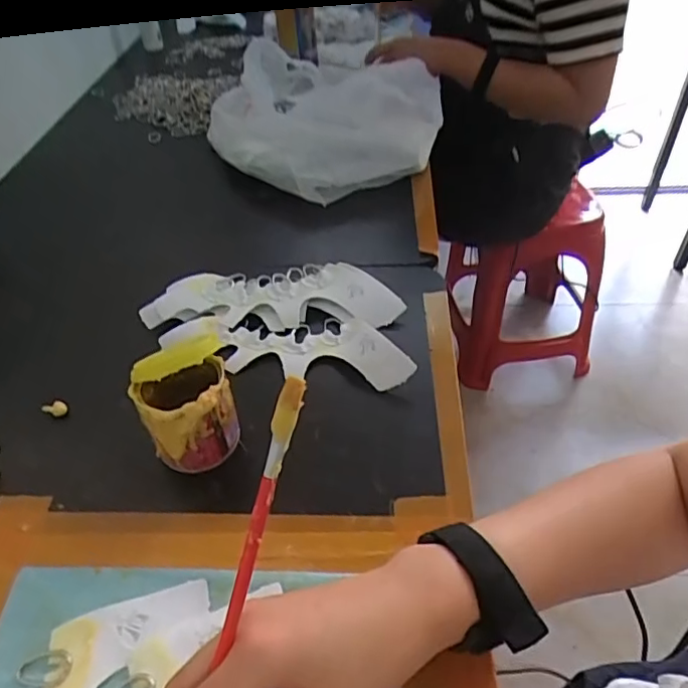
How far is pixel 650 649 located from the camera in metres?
0.534

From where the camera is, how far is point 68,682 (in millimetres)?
342

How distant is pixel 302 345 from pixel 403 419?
4.70 inches

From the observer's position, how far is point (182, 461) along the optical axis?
435mm

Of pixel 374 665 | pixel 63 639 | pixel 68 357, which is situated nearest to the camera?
pixel 374 665

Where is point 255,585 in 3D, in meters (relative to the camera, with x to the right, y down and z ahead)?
(-0.056, 0.155, 0.376)

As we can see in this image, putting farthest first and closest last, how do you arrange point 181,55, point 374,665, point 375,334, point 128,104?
point 181,55 > point 128,104 > point 375,334 > point 374,665

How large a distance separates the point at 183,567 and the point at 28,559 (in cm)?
10.7

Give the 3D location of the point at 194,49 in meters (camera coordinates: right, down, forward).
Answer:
(-0.280, -0.551, 1.100)

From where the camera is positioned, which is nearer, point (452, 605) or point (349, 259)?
point (452, 605)

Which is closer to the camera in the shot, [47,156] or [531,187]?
[47,156]

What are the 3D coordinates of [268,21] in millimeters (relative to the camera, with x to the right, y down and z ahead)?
(-139, -591, 1077)

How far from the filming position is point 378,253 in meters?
0.721

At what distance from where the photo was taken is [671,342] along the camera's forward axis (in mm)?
1571

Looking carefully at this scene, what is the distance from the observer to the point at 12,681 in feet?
1.136

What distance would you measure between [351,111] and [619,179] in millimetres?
1491

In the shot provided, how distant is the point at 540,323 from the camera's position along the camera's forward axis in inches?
71.26

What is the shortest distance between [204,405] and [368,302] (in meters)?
0.213

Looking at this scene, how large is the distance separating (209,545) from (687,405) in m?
1.466

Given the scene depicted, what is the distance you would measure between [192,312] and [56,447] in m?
0.168

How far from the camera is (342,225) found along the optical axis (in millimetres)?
692

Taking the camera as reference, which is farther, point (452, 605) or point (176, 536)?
point (176, 536)

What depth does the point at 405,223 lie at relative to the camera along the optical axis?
0.711m
